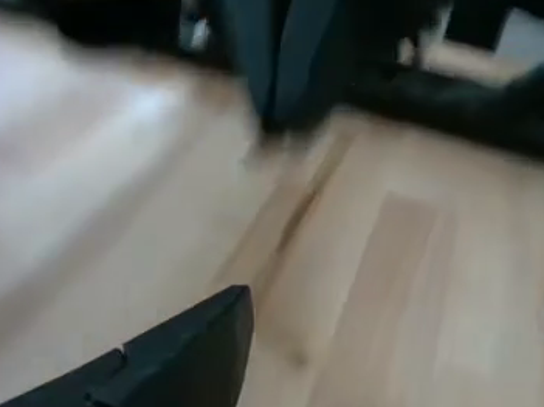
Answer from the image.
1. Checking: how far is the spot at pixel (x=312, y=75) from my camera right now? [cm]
10.6
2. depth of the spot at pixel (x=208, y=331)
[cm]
8.4
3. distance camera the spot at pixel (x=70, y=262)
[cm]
23.9
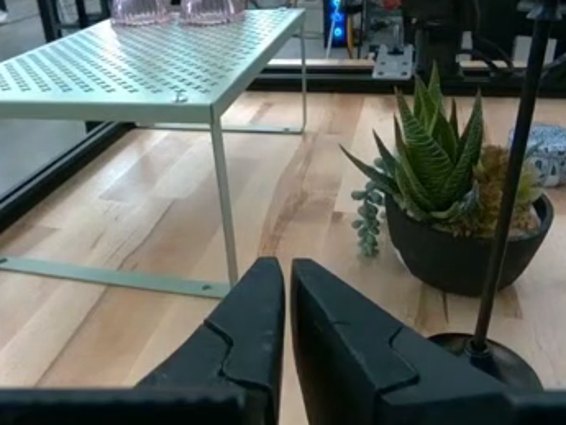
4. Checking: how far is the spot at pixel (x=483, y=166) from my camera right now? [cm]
34.5
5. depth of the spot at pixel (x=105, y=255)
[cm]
41.5
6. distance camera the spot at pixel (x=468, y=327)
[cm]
34.4
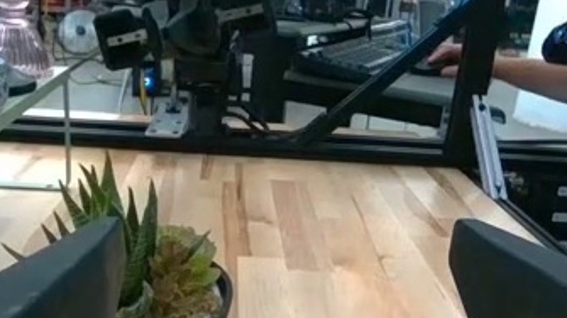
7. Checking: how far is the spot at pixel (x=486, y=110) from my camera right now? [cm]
77.3
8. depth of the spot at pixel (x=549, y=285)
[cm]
8.2
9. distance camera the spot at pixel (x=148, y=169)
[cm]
69.8
